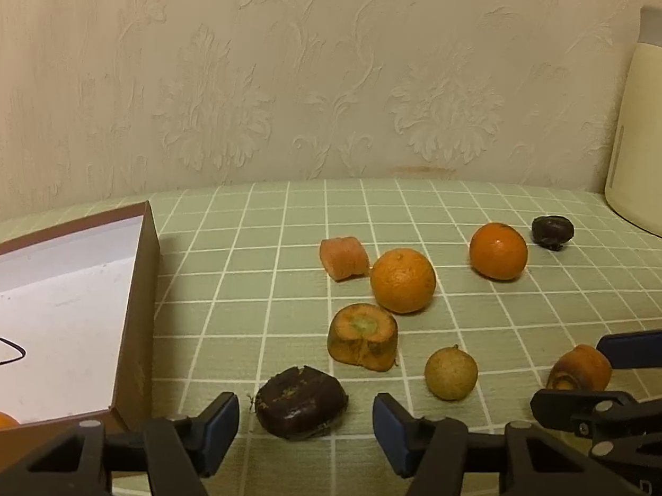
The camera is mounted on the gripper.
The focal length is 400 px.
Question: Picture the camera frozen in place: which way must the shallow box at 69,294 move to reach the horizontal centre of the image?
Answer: right

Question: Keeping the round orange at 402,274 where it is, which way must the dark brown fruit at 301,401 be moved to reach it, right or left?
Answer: right

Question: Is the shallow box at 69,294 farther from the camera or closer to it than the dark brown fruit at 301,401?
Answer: farther

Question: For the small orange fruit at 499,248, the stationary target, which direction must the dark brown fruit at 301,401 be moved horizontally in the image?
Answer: right

